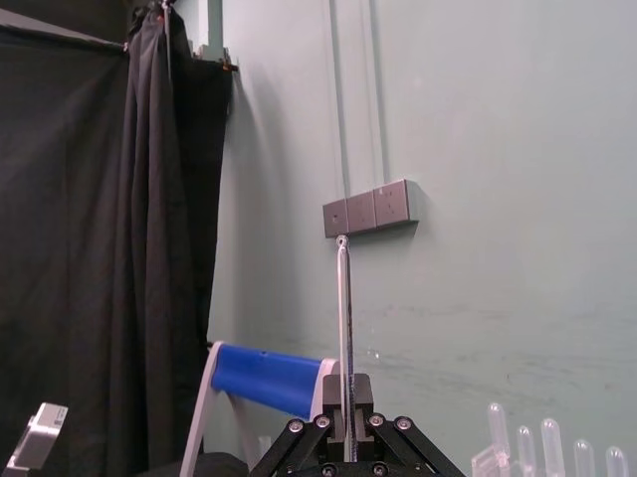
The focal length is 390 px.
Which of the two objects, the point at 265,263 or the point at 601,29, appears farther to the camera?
the point at 265,263

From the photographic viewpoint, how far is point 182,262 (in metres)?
1.049

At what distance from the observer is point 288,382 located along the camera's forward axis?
0.510 m

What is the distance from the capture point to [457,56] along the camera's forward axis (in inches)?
30.12

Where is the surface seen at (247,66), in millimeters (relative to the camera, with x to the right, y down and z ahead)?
(-268, -640, 1394)

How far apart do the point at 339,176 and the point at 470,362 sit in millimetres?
536

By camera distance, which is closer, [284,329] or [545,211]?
[545,211]

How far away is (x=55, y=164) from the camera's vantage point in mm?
1168

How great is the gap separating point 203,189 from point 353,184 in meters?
0.644

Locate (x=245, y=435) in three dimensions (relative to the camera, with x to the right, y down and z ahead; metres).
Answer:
(-0.134, 0.334, 0.680)

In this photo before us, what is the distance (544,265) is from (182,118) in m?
1.200

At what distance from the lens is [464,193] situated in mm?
749

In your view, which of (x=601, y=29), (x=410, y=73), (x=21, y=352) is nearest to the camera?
(x=601, y=29)

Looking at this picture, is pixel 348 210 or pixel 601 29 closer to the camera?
pixel 601 29

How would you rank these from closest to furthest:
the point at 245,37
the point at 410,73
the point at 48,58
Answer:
1. the point at 410,73
2. the point at 48,58
3. the point at 245,37

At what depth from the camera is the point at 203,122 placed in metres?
1.402

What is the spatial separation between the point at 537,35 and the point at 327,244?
2.075 feet

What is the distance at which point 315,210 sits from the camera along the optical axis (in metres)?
1.089

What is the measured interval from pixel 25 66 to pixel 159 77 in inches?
16.98

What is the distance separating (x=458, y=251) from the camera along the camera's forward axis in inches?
29.69

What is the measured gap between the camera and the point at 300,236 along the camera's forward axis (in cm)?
113.9

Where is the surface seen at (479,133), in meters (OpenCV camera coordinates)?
(0.293, -0.208, 0.729)

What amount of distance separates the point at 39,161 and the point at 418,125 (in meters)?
1.090
